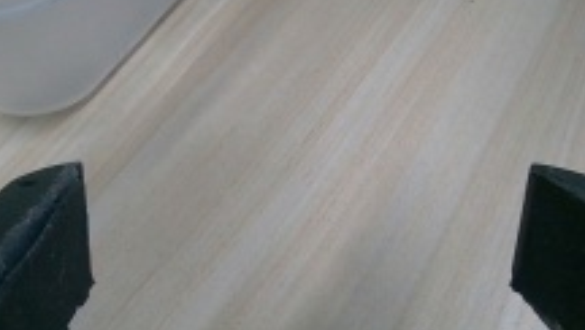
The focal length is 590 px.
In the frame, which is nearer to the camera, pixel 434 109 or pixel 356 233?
pixel 356 233

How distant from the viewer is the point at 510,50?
0.662ft

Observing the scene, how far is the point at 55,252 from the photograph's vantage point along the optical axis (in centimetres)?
7.6

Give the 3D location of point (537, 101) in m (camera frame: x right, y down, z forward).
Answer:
(0.077, -0.020, 0.192)

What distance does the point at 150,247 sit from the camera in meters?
0.152

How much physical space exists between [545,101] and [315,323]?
0.346ft

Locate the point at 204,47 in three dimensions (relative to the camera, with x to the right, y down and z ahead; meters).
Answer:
(-0.029, -0.038, 0.188)

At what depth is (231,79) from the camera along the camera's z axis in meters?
0.182

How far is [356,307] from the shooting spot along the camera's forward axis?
151mm

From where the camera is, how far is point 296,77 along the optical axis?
186mm

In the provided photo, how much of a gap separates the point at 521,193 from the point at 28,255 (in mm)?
143

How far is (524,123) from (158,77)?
0.114m

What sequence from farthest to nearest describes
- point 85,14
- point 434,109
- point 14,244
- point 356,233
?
point 434,109 > point 356,233 > point 85,14 > point 14,244

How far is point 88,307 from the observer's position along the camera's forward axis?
14.2cm

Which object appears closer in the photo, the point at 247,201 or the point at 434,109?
the point at 247,201

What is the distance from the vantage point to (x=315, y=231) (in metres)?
0.160

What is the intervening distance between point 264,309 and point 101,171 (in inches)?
2.33

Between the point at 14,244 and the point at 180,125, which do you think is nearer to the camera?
the point at 14,244

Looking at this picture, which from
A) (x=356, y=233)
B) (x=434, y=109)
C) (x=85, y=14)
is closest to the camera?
(x=85, y=14)

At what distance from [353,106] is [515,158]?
0.050 m

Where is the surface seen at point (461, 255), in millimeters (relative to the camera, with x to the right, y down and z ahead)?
(45, 24, 162)

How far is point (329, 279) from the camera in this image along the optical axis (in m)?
0.154

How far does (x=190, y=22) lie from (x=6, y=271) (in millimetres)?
142
